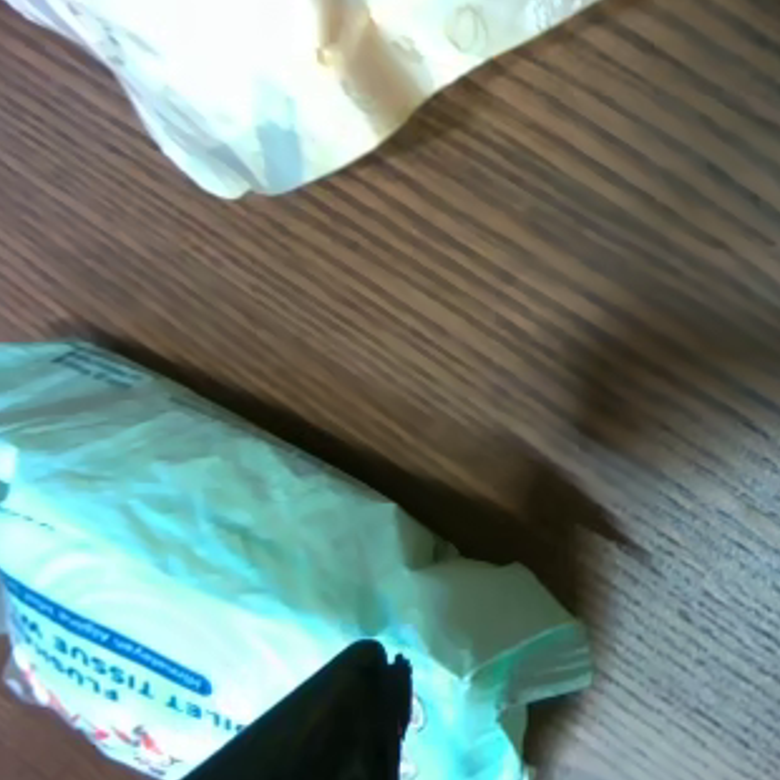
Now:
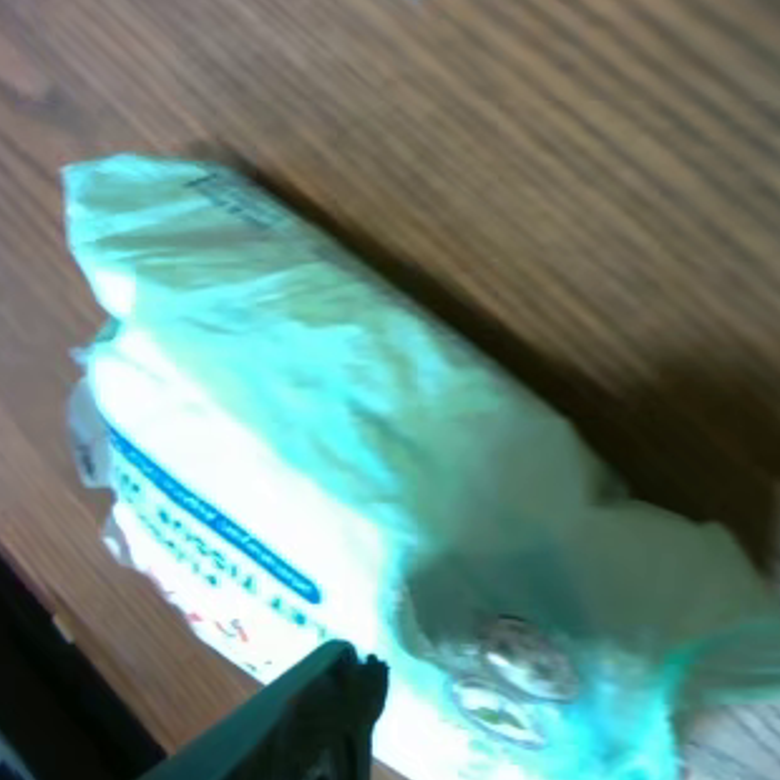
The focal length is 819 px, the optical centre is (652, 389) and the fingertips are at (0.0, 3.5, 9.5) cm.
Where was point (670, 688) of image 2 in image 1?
[498, 698]
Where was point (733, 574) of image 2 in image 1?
[532, 598]
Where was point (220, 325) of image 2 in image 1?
[95, 474]
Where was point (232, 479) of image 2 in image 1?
[119, 599]
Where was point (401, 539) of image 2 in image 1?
[270, 621]
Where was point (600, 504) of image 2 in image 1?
[428, 565]
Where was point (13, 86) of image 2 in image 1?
out of view
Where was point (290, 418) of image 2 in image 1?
[164, 540]
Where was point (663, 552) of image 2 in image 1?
[477, 592]
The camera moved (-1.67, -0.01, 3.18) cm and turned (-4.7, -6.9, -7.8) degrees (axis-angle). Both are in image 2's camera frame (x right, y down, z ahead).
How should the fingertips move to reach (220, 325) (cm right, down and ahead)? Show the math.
Match in image 1: (95, 474)
Lens distortion: small
With the camera's turn undone = (95, 474) rotated by (4.7, 6.9, 7.8) degrees = (228, 339)
Shift in y = 339 − 325 = 14 px
Pixels from centre = 339 − 389 = -50 px
Depth = (focal length × move down − pixels from centre × move ahead) ÷ shift = (819 × (-0.01) − (-50) × 3.18) ÷ 14 = (-8.19 − (-159)) ÷ 14 = 150.81 ÷ 14 = 10.8 cm
Right of the camera = (x − centre x) × depth ÷ focal length = (220 − 652) × 10.8 ÷ 819 = -5.7 cm
Down from the camera = (y − centre y) × depth ÷ focal length = (325 − 389) × 10.8 ÷ 819 = -0.8 cm
Offset = (right, down, depth) − fingertips = (-5.7, -0.8, 10.8) − (0.0, 3.5, 9.5) = (-5.7, -4.3, 1.3) cm
Would closing now pinch that exact spot? no
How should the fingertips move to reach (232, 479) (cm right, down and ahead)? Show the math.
Match in image 1: (119, 599)
Lens distortion: small
With the camera's turn undone = (119, 599) rotated by (4.7, 6.9, 7.8) degrees = (239, 456)
Shift in y = 456 − 479 = -23 px
Pixels from centre = 456 − 389 = 67 px
Depth = (focal length × move down − pixels from centre × move ahead) ÷ shift = (819 × (-0.01) − 67 × 3.18) ÷ (-23) = (-8.19 − 213.06) ÷ (-23) = -221.25 ÷ (-23) = 9.6 cm
Right of the camera = (x − centre x) × depth ÷ focal length = (232 − 652) × 9.6 ÷ 819 = -4.9 cm
Down from the camera = (y − centre y) × depth ÷ focal length = (479 − 389) × 9.6 ÷ 819 = 1.1 cm
Offset = (right, down, depth) − fingertips = (-4.9, 1.1, 9.6) − (0.0, 3.5, 9.5) = (-4.9, -2.4, 0.1) cm
Would closing now pinch that exact spot? no
